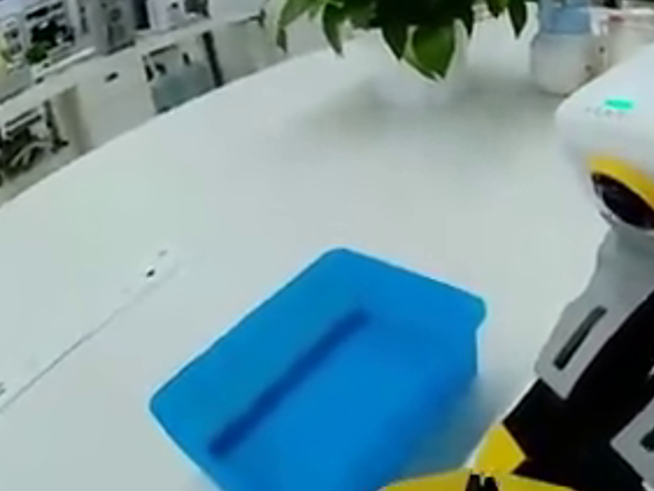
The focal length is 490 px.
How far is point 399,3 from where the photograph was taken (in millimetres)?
567

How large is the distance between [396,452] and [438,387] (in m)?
0.043

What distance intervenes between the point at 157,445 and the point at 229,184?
1.190ft

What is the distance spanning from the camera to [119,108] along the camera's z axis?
2.450 meters

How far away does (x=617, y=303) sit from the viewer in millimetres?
141

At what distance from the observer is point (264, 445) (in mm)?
283

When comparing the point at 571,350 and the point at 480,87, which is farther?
the point at 480,87

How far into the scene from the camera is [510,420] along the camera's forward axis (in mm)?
158

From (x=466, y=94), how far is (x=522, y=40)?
15.53 inches

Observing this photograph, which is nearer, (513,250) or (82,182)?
(513,250)

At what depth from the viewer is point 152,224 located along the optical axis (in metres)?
0.567

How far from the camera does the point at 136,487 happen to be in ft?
0.910

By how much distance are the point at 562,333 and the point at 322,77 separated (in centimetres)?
87.2

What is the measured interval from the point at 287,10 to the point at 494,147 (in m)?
0.332

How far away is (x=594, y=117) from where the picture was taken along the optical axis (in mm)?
105

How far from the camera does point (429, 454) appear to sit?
0.825ft

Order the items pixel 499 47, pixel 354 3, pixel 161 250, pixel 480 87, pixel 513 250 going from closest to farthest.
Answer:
pixel 513 250, pixel 161 250, pixel 354 3, pixel 480 87, pixel 499 47

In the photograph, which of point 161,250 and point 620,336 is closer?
point 620,336

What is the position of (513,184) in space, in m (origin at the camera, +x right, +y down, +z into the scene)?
(0.184, -0.061, 0.463)

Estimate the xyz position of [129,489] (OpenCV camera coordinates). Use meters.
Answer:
(-0.141, 0.154, 0.277)

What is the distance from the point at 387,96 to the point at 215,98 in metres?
0.410

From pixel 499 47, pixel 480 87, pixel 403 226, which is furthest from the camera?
pixel 499 47

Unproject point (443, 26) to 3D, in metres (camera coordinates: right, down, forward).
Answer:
(0.133, -0.276, 0.563)
